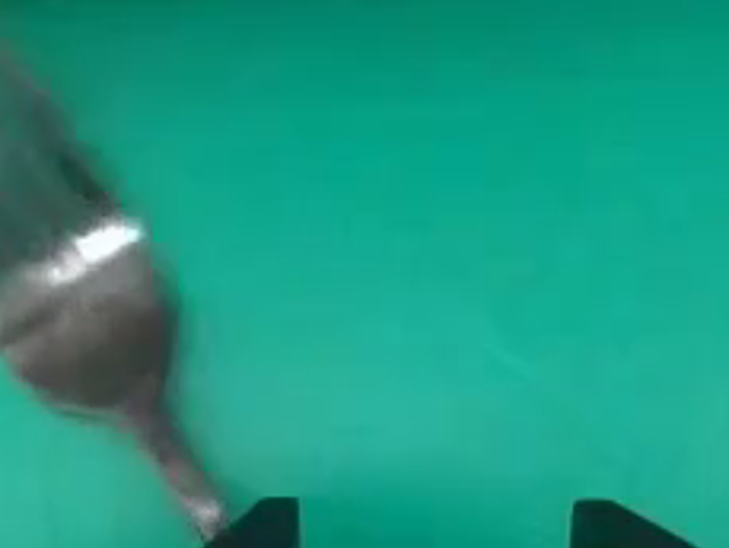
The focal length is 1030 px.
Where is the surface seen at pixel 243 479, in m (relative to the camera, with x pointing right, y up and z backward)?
(-0.016, -0.028, -0.138)

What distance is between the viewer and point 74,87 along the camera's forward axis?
5.99 inches

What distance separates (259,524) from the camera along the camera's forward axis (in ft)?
0.318

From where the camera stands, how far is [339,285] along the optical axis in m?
0.147

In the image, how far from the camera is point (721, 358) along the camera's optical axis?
0.481 feet

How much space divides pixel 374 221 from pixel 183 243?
27 mm

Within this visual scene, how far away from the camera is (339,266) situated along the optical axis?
147mm

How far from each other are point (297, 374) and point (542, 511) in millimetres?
39

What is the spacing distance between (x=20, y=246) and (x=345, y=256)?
45 mm

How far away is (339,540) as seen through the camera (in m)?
0.136

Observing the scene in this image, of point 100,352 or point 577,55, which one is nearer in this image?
point 100,352

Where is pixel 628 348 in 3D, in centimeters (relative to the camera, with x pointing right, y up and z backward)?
(3.7, -1.1, -14.6)

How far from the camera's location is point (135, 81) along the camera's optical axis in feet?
0.502

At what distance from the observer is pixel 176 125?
0.152 metres

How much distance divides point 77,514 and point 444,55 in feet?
0.276

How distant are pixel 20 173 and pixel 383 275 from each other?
0.171 feet

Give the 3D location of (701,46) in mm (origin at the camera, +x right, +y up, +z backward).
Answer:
(50, 34, -158)

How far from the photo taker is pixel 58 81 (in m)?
0.152
